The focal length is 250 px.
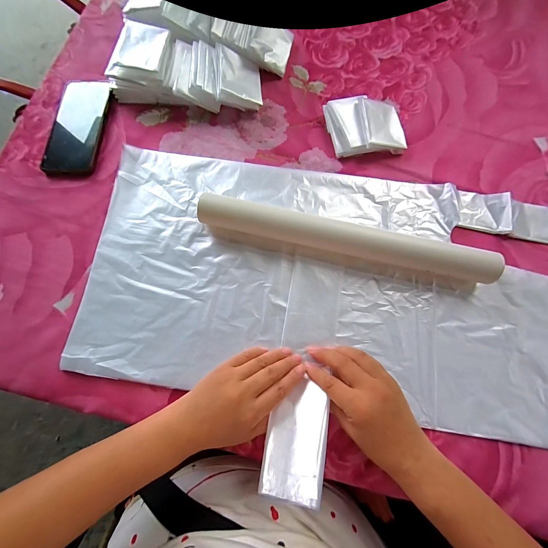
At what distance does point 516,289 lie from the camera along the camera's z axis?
31.2 cm

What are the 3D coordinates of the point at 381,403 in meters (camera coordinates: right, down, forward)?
(0.098, 0.118, 0.230)

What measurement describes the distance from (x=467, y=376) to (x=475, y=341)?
44 millimetres

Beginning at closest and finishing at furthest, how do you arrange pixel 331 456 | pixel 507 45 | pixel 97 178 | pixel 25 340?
1. pixel 331 456
2. pixel 25 340
3. pixel 97 178
4. pixel 507 45

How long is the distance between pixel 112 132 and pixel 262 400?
42.5cm

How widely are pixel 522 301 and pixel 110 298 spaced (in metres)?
0.508

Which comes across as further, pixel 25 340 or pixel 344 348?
pixel 25 340

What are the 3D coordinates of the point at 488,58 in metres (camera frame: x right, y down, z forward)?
(0.346, -0.348, 0.409)

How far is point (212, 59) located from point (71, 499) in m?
0.525

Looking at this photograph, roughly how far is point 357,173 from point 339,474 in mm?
373

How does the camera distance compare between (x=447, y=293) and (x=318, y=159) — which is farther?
(x=318, y=159)

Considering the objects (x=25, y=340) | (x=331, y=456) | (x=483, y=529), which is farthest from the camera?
(x=25, y=340)

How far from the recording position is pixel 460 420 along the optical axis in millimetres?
278

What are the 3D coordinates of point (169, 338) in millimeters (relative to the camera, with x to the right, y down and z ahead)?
(-127, 78, 307)

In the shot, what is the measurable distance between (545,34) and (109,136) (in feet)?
2.356

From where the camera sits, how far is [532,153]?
0.366m

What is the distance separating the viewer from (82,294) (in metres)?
0.322

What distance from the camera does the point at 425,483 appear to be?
22.0 cm

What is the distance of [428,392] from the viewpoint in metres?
0.286

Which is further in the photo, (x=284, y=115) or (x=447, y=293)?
(x=284, y=115)

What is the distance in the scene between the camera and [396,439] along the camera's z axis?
226 mm

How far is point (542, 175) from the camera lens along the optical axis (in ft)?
1.168

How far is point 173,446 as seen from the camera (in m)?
0.240
